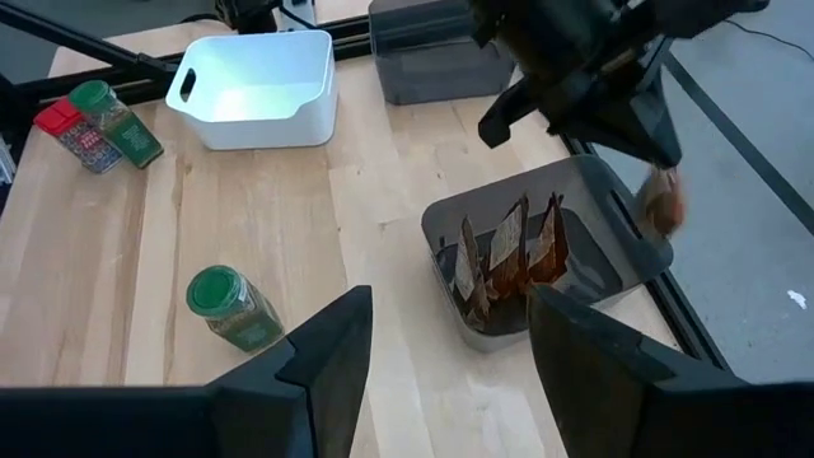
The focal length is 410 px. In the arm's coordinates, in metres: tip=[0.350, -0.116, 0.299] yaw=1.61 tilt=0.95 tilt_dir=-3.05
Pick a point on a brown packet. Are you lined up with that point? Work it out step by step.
Brown packet: pixel (506, 271)
Spot straight below the gripper: (448, 441)
Error right in the image: about 0.055 m
Error up in the image: about 0.118 m
Image right, in the arm's axes = (cos(yaw), sin(yaw)) = (cos(1.61), sin(1.61)) = (-0.039, 0.999)
Image up, in the arm's axes = (-sin(yaw), cos(yaw)) = (-0.999, -0.039)
Move = error right * image right + error up * image up = 0.055 * (-0.039, 0.999) + 0.118 * (-0.999, -0.039) = (-0.120, 0.050) m
New position = tip + move = (0.350, -0.116) + (-0.120, 0.050) = (0.230, -0.066) m
Length of the move = sqrt((-0.120)^2 + 0.050^2) = 0.130 m
Lined up (within 0.02 m)? 0.130 >= 0.02, so no
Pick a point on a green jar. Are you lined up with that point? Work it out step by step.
Green jar: pixel (224, 299)
Spot straight below the gripper: (448, 441)
Error right in the image: about -0.174 m
Error up in the image: about 0.090 m
Image right, in the arm's axes = (cos(yaw), sin(yaw)) = (cos(1.61), sin(1.61)) = (-0.039, 0.999)
Image up, in the arm's axes = (-sin(yaw), cos(yaw)) = (-0.999, -0.039)
Move = error right * image right + error up * image up = -0.174 * (-0.039, 0.999) + 0.090 * (-0.999, -0.039) = (-0.083, -0.177) m
New position = tip + move = (0.350, -0.116) + (-0.083, -0.177) = (0.267, -0.293) m
Length of the move = sqrt((-0.083)^2 + (-0.177)^2) = 0.195 m
Lined up (within 0.02 m)? 0.195 >= 0.02, so no
